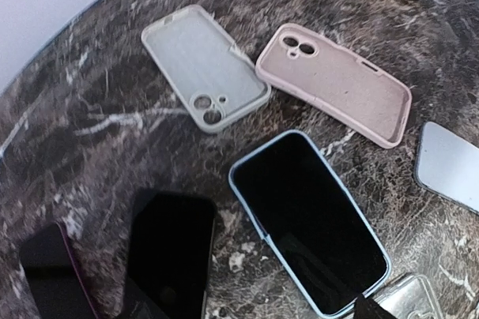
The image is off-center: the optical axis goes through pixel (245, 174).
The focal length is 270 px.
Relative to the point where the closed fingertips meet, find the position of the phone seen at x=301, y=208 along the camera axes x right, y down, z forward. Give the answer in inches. [1.6, -1.1, 4.6]
